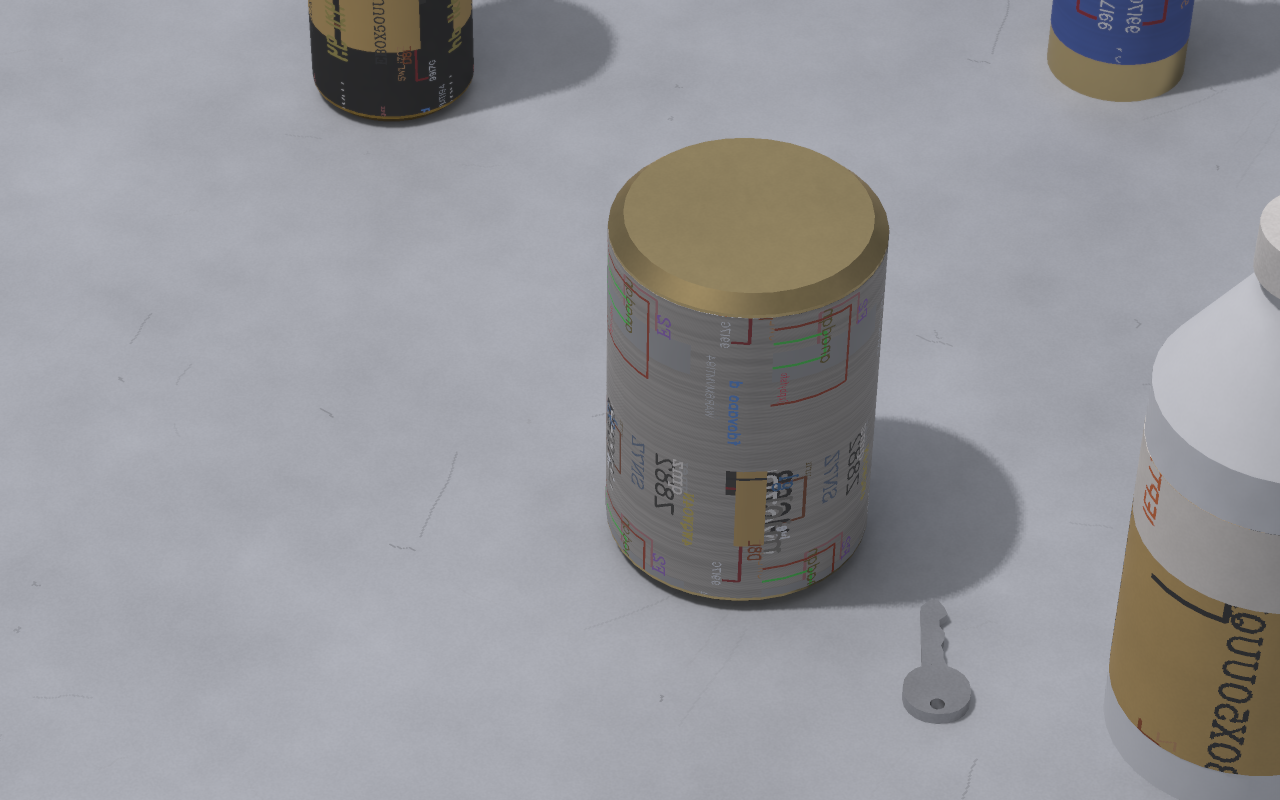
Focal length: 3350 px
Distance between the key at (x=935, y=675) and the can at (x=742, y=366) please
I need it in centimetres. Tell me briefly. It comes to 10.4 centimeters.
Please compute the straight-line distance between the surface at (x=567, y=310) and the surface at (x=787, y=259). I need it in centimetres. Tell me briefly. Just about 16.7 centimeters.
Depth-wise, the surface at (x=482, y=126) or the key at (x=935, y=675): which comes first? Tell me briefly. Pretty sure it's the key at (x=935, y=675).
